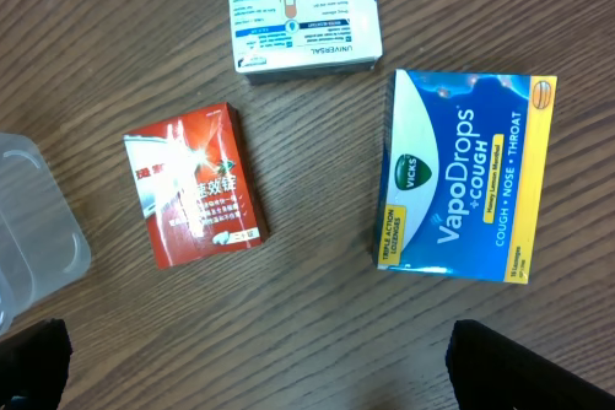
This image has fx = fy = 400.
1. Given the gripper's current pointing direction, how far ahead of the fingertips is the red cardboard box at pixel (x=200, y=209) in cm?
14.2
2. Figure out whether the red cardboard box lies left or right of the hand.
left
